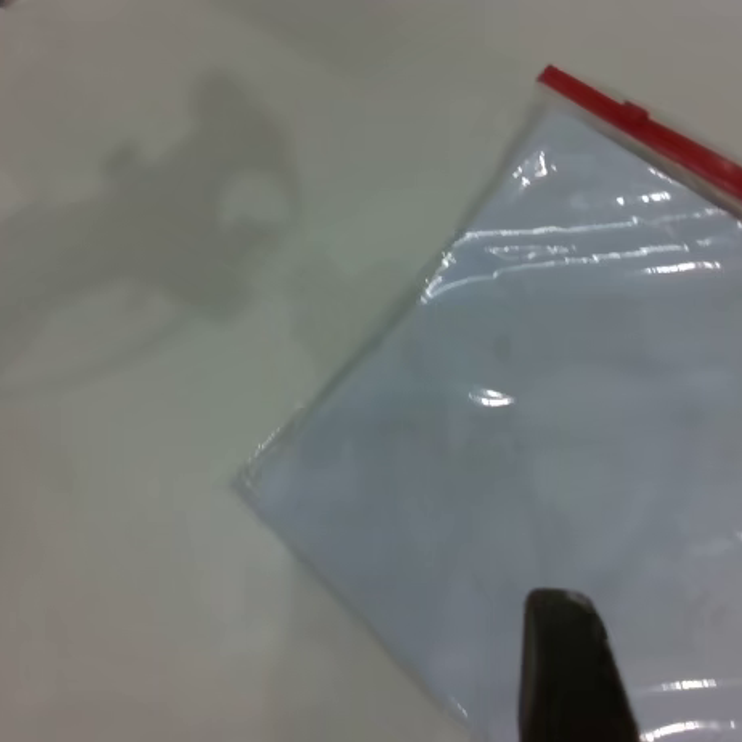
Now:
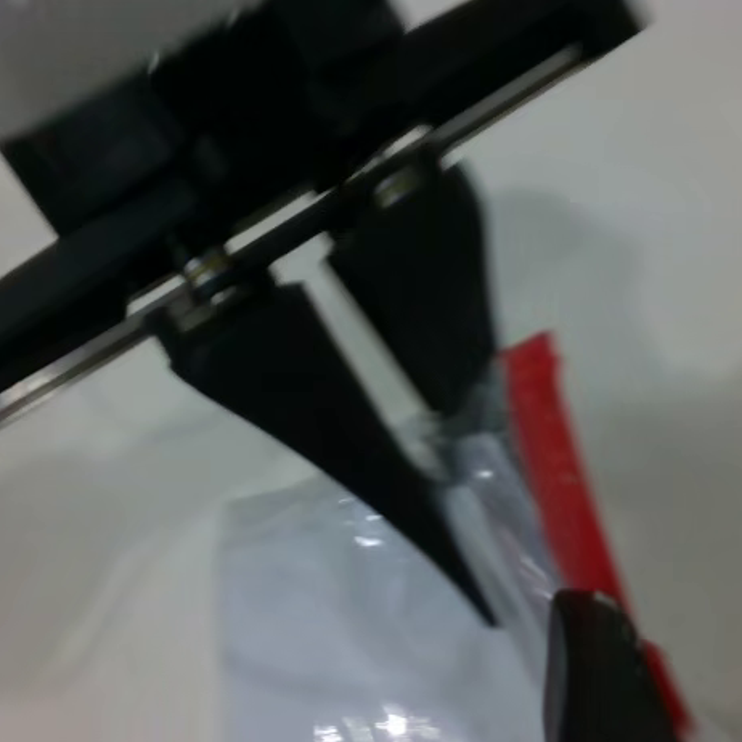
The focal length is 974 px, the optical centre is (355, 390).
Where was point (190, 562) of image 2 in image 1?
[220, 495]
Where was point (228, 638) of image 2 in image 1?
[273, 549]
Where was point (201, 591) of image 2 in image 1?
[237, 516]
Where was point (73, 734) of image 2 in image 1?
[133, 654]
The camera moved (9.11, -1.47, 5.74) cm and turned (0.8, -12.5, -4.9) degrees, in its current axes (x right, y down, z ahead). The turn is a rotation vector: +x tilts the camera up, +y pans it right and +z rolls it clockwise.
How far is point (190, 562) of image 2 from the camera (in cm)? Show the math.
In image 1: (220, 495)
Lens distortion: small
Without the rotation = (220, 495) rotated by (-0.8, 12.5, 4.9) degrees = (424, 505)
Parallax in x = 424 - 190 = 234 px
Pixels from centre = 424 - 355 = 69 px
Depth = (focal length * move right - pixels from centre * move ahead) / parallax = (974 * 9.11 - 69 * 5.74) / 234 = (8873.14 - 396.06) / 234 = 8477.08 / 234 = 36.2 cm
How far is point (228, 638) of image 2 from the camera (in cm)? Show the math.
In image 1: (273, 549)
Lens distortion: small
Without the rotation = (273, 549) rotated by (-0.8, 12.5, 4.9) degrees = (472, 565)
Parallax in x = 472 - 228 = 244 px
Pixels from centre = 472 - 355 = 117 px
Depth = (focal length * move right - pixels from centre * move ahead) / parallax = (974 * 9.11 - 117 * 5.74) / 244 = (8873.14 - 671.58) / 244 = 8201.56 / 244 = 33.6 cm
